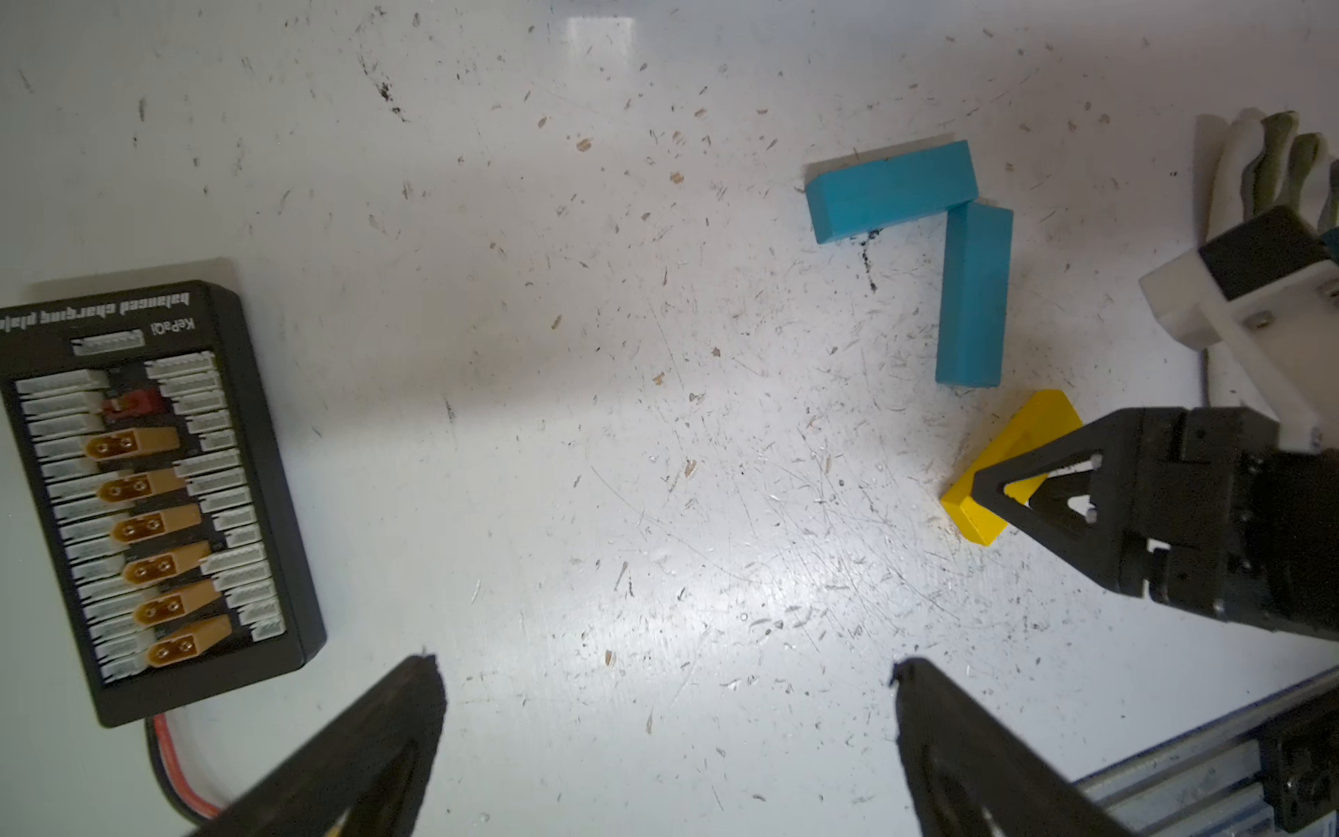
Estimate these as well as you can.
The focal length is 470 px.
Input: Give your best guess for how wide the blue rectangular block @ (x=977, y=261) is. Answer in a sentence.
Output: The width of the blue rectangular block @ (x=977, y=261) is 1.3 in.
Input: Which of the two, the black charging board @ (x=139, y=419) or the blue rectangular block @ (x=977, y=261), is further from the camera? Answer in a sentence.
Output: Comparing the black charging board @ (x=139, y=419) with the blue rectangular block @ (x=977, y=261), the object at greater depth is the blue rectangular block.
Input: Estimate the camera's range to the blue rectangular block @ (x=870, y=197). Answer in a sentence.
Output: The range from the camera to the blue rectangular block @ (x=870, y=197) is 9.2 in.
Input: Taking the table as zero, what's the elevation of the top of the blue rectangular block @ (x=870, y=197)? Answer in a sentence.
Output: The top of the blue rectangular block @ (x=870, y=197) is 0.6 in above the table.
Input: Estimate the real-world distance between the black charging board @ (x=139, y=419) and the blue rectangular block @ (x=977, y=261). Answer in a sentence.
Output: The black charging board @ (x=139, y=419) and the blue rectangular block @ (x=977, y=261) sit about 14.9 in from each other.
